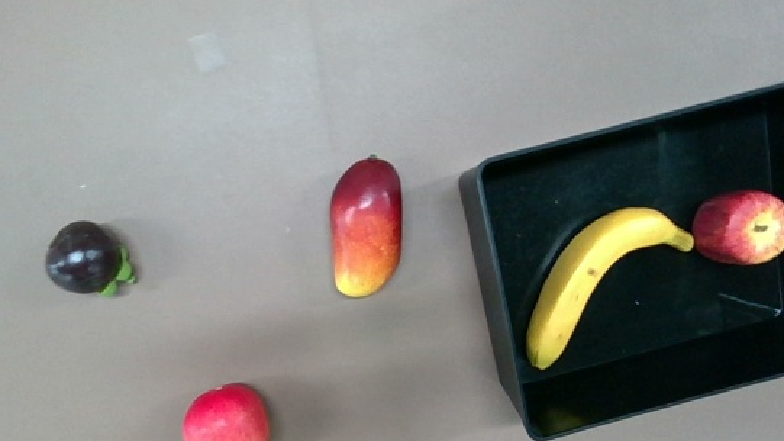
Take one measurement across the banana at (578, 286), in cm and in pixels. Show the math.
Real span ≈ 16.0 cm
Edges: (527, 329), (665, 216)
Span in pixels = √((665 − 527)² + (329 − 216)²) = 178 px
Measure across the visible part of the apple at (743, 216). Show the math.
Real span ≈ 6.6 cm
Edges: (743, 190), (743, 264)
Span in pixels = 264 − 190 = 74 px
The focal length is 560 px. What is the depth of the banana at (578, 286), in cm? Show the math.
Distance from the camera = focal length × real span / span in pixels = 560 × 16.0 / 178 = 50.3 cm
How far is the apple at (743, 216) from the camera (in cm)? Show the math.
Distance from the camera = focal length × real span / span in pixels = 560 × 6.6 / 74 = 49.9 cm
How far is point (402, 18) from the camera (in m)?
0.490
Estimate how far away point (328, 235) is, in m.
0.524
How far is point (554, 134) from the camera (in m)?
0.521
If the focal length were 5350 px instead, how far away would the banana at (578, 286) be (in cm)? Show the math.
Distance from the camera = focal length × real span / span in pixels = 5350 × 16.0 / 178 = 480.9 cm
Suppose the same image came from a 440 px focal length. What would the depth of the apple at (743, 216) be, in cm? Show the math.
Distance from the camera = focal length × real span / span in pixels = 440 × 6.6 / 74 = 39.2 cm
